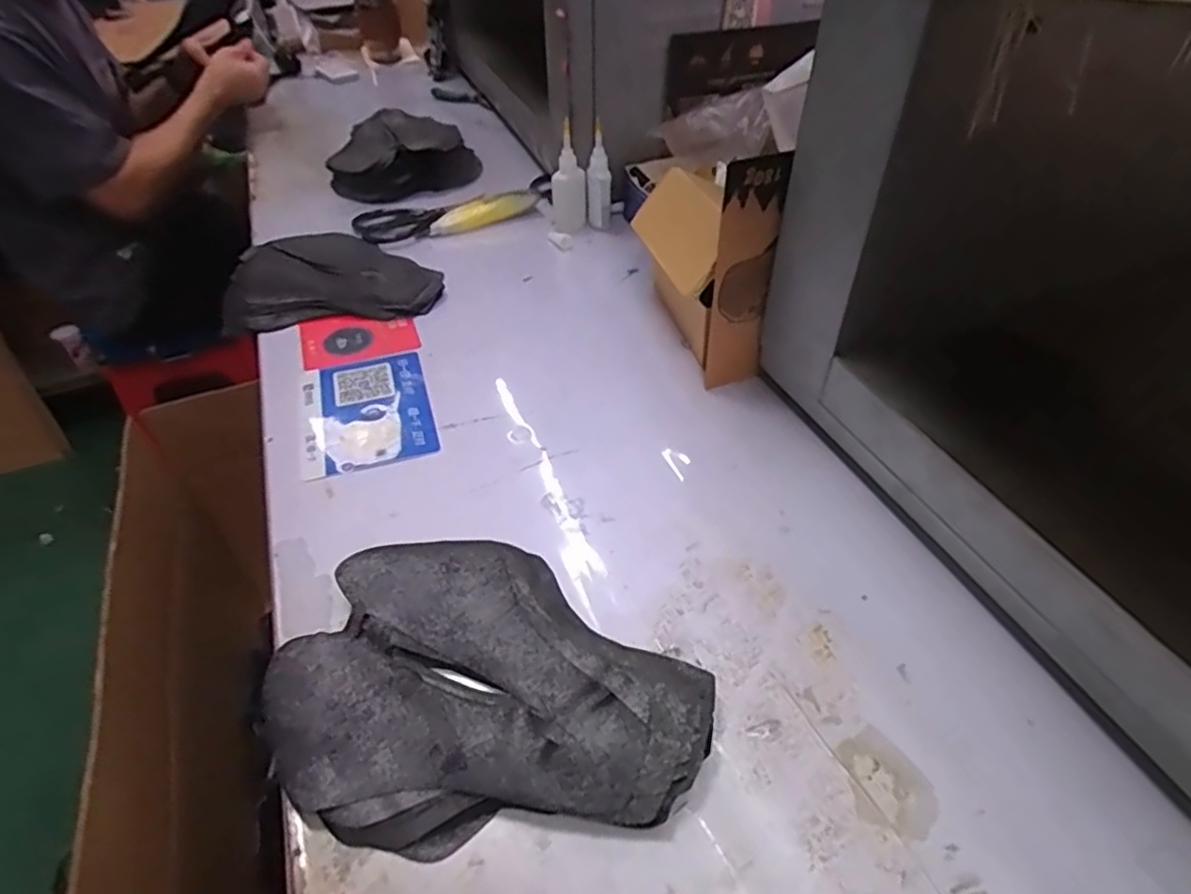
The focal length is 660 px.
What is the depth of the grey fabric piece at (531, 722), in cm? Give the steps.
Edge pixels: (260, 693), (716, 693)
Physical size ~ 29.5 cm
Apparent size = 716 - 260 = 456 px
Depth = focal length * physical size / apparent size = 660 * 29.5 / 456 = 42.7 cm
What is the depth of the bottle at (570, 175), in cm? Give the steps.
Edge pixels: (567, 119), (567, 234)
Physical size ~ 14.8 cm
Apparent size = 234 - 119 = 115 px
Depth = focal length * physical size / apparent size = 660 * 14.8 / 115 = 84.9 cm
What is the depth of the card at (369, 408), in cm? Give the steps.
Edge pixels: (350, 317), (350, 473)
Physical size ~ 15.6 cm
Apparent size = 473 - 317 = 156 px
Depth = focal length * physical size / apparent size = 660 * 15.6 / 156 = 66.0 cm
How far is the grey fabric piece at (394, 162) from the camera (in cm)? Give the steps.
Edge pixels: (331, 185), (475, 154)
Physical size ~ 23.4 cm
Apparent size = sqrt((475 - 331)**2 + (185 - 154)**2) = 147 px
Depth = focal length * physical size / apparent size = 660 * 23.4 / 147 = 105.1 cm
